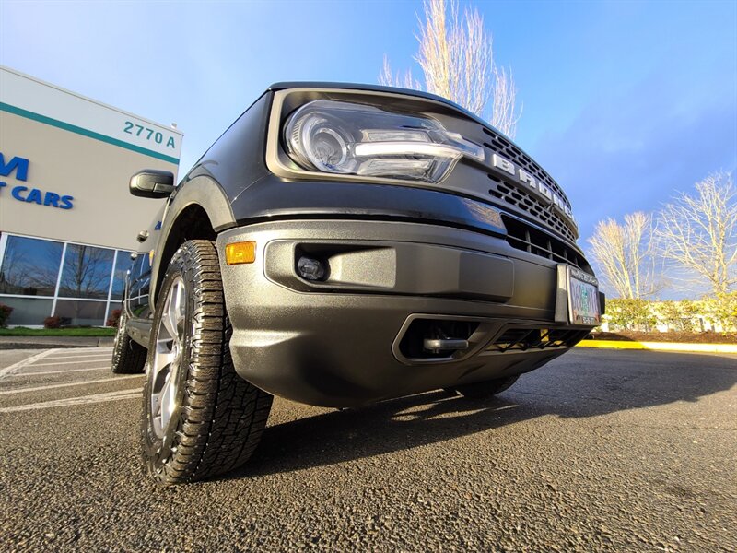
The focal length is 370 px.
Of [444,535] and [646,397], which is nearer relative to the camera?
[444,535]

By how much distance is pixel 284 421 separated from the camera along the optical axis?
1946mm

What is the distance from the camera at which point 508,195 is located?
148cm

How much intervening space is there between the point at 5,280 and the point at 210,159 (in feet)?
42.3

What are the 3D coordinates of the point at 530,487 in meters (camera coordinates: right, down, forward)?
(0.54, 0.70, 1.22)

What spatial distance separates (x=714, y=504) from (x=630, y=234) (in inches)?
1013

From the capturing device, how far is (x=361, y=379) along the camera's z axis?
1.09 metres

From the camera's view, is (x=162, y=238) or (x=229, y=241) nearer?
(x=229, y=241)

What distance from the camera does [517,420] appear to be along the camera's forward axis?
2051 millimetres

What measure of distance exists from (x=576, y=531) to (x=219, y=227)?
1372 millimetres

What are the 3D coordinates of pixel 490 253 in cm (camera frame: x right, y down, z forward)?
(40, -7, 119)

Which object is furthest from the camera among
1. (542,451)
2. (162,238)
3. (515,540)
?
(162,238)

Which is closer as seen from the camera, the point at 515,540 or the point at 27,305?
the point at 515,540

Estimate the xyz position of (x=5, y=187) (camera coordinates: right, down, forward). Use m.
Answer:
(-10.76, -2.63, 10.83)

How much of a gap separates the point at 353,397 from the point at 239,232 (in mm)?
620

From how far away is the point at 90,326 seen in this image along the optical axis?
11.6 metres

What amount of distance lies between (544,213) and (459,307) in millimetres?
931

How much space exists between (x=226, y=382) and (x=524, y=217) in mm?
1291

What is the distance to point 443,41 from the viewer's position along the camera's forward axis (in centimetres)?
991

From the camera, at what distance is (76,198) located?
39.3 ft

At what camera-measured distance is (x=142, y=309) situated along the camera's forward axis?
260 cm

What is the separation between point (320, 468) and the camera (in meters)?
1.33

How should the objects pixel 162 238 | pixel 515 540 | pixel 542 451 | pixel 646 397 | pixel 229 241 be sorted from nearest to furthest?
pixel 515 540 → pixel 229 241 → pixel 542 451 → pixel 162 238 → pixel 646 397
